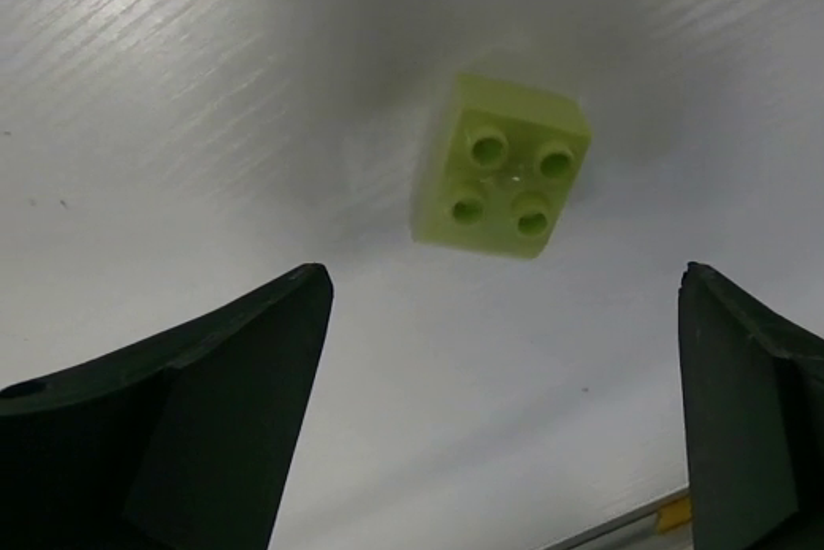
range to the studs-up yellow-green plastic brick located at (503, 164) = 143 millimeters
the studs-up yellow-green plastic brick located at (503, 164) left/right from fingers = right by 5 millimeters
